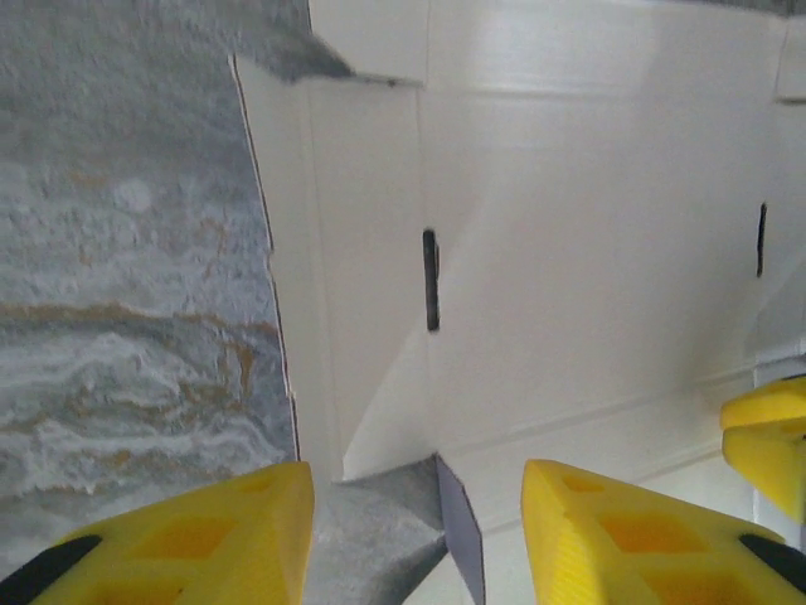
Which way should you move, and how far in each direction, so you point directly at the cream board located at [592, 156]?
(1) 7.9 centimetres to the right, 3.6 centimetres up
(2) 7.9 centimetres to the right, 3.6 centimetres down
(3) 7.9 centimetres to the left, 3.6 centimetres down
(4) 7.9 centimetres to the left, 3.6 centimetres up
1
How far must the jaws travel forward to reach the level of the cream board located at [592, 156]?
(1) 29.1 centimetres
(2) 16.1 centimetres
2
